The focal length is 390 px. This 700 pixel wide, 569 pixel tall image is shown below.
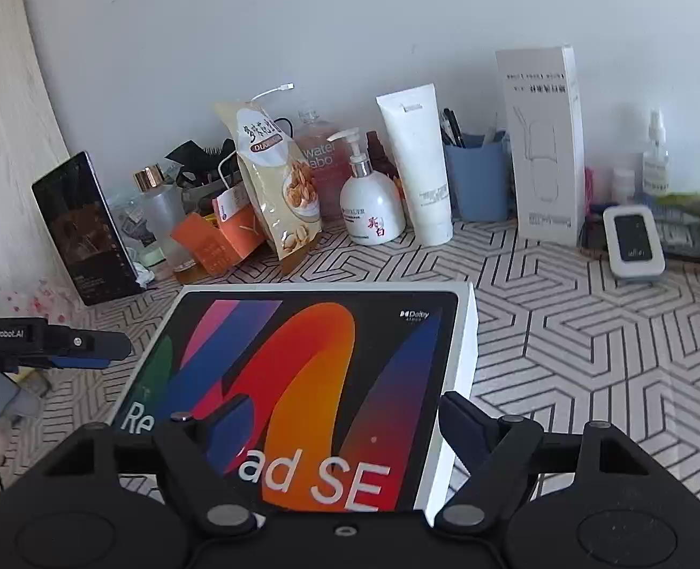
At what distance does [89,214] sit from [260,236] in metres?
0.26

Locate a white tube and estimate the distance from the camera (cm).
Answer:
(419, 164), 39.8 cm

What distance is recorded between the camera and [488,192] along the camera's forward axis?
1.350 feet

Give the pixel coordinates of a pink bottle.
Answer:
(320,164)

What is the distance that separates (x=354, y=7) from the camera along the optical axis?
41.6 centimetres

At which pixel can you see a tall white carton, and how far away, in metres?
[547, 148], 0.333 metres

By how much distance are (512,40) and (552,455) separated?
1.491ft

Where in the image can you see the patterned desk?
(619, 346)

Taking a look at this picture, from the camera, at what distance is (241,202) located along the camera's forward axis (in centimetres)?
45.3

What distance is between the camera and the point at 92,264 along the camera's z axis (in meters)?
0.50

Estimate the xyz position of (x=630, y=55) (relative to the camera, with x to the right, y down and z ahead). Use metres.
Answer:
(0.316, -0.266, 0.313)

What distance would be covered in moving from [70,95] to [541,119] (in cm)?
87.5

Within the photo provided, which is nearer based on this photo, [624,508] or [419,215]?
[624,508]

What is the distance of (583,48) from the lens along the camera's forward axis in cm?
33.8

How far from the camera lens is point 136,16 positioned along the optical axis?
0.50 metres

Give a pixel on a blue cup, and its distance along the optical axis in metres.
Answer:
(478,180), 0.412 metres

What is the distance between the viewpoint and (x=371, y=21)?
0.42 meters

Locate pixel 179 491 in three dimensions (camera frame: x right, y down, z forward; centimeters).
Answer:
(-3.1, 3.8, 6.2)

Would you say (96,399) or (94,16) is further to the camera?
(94,16)

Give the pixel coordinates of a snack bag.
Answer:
[280,180]

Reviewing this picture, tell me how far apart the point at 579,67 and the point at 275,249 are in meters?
0.42

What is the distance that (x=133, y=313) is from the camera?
0.45 metres
